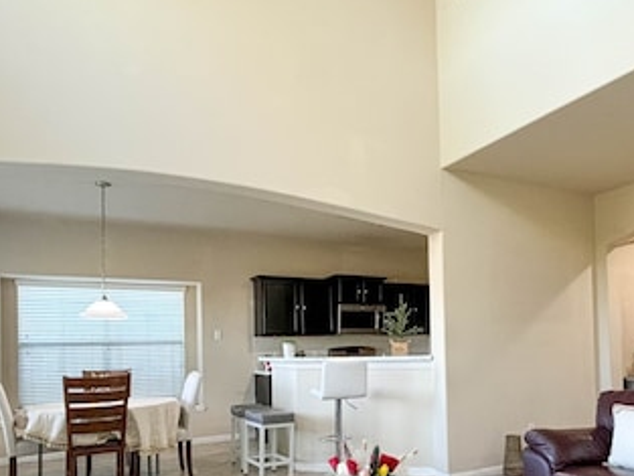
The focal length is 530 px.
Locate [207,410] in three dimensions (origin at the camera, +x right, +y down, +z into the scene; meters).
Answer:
(-1.36, 2.22, 6.69)

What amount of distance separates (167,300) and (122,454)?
9.41 ft

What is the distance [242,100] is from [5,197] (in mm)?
3060

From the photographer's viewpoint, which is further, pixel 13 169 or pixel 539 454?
pixel 13 169

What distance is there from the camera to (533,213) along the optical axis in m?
5.09

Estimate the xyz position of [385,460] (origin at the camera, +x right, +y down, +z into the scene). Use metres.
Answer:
(0.25, 0.79, 1.76)

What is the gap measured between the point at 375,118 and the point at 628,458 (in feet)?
10.4

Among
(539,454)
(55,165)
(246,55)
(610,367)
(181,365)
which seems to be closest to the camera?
(539,454)

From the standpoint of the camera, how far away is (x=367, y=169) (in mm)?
4422

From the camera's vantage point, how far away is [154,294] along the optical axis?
22.9ft

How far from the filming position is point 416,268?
26.6 ft

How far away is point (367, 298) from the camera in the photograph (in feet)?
24.1

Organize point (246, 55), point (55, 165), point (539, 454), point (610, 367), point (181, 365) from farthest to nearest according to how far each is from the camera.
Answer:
point (181, 365) > point (610, 367) > point (246, 55) > point (55, 165) > point (539, 454)

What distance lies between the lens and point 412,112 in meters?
4.74

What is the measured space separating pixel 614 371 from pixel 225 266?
15.9 feet

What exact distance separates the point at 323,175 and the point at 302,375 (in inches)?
77.8

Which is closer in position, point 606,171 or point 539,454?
point 539,454

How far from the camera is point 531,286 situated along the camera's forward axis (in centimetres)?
491

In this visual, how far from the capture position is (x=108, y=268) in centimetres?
673

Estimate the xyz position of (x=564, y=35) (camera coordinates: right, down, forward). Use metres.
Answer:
(1.63, -1.29, 3.57)

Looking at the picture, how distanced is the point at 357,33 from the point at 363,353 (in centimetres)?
406

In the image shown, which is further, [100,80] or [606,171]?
[606,171]

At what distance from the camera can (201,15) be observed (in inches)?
162
